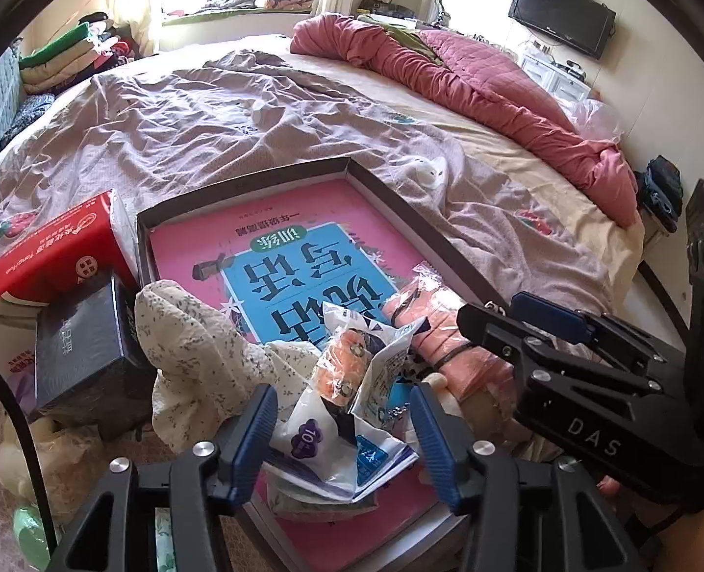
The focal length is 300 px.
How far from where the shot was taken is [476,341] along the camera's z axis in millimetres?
142

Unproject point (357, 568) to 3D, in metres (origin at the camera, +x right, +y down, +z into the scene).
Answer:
(0.004, 0.145, 0.104)

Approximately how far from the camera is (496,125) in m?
0.61

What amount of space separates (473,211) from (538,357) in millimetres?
264

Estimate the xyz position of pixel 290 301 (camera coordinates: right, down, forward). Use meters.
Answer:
(-0.044, 0.011, 0.214)

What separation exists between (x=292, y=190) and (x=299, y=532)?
0.29m

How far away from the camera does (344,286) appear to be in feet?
0.76

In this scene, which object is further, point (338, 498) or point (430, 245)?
point (430, 245)

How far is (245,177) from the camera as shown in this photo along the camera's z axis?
257mm

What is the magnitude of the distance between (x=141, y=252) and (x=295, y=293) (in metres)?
0.13

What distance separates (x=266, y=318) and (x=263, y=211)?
115 mm

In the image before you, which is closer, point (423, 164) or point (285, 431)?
point (285, 431)

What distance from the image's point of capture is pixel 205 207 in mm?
248

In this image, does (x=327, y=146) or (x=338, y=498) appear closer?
(x=338, y=498)

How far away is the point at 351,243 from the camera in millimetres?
264

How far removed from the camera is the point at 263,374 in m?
0.12

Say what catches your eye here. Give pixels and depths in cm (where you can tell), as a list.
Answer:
- cream floral cloth (191, 352): 9.4 cm
- red carton (50, 263)
- dark box (79, 352)
- shallow dark-rimmed tray (349, 164): 31.1 cm

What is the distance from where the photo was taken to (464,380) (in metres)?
0.15
